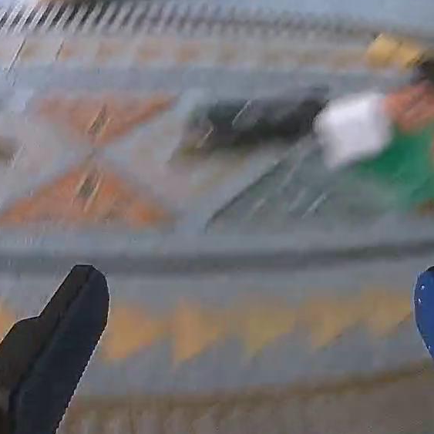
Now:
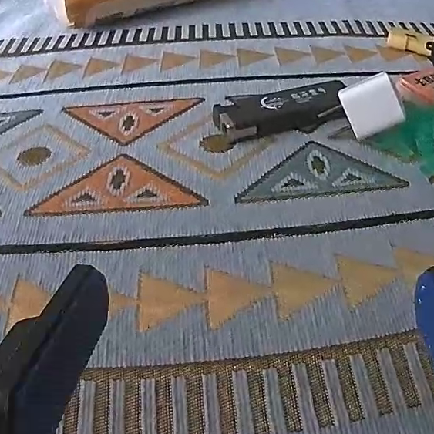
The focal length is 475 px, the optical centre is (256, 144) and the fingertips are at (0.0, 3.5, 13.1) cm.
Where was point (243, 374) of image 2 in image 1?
[210, 412]
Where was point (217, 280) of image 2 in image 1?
[187, 310]
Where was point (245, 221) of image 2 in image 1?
[217, 245]
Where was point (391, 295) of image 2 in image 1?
[357, 335]
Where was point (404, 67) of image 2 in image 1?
[388, 79]
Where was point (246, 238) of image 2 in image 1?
[217, 264]
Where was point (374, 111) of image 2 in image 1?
[356, 138]
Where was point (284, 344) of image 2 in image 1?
[251, 383]
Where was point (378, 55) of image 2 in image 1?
[363, 63]
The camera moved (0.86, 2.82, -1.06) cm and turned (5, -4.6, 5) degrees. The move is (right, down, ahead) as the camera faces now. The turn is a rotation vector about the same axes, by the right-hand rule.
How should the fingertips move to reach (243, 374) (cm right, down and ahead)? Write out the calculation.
Match in image 1: (210, 412)
Lens distortion: too large to triangulate
Estimated depth: about 15.0 cm
Right of the camera: about -0.4 cm
Down from the camera: about 7.9 cm
Offset = (right, down, depth) - fingertips = (-0.4, 7.9, 15.0) - (0.0, 3.5, 13.1) = (-0.4, 4.4, 1.9) cm
Would the fingertips close on that exact spot? no
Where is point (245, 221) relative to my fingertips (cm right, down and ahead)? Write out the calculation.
Match in image 1: (217, 245)
Lens distortion: small
With the camera's turn undone = (217, 245) rotated by (-5, 4.6, -5) degrees = (266, 290)
Parallax in y = 290 - 221 = 69 px
Pixels from centre = 290 - 144 = 146 px
Depth = (focal length * move down - pixels from centre * move ahead) / parallax = (475 * 2.82 - 146 * (-1.06)) / 69 = (1339.5 - (-154.76)) / 69 = 1494.26 / 69 = 21.7 cm
Right of the camera = (x - centre x) * depth / focal length = (245 - 256) * 21.7 / 475 = -0.5 cm
Down from the camera = (y - centre y) * depth / focal length = (221 - 144) * 21.7 / 475 = 3.5 cm
Offset = (right, down, depth) - fingertips = (-0.5, 3.5, 21.7) - (0.0, 3.5, 13.1) = (-0.5, 0.0, 8.6) cm
Would the fingertips close on that exact spot? no
